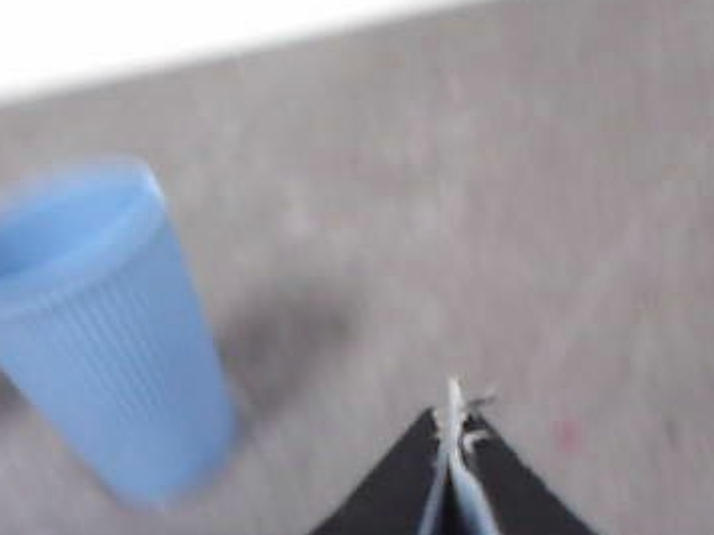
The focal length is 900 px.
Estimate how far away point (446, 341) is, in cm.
38.5
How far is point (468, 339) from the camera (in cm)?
38.2
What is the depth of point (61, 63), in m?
0.814
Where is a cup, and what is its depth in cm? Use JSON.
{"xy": [65, 279], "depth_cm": 29.3}
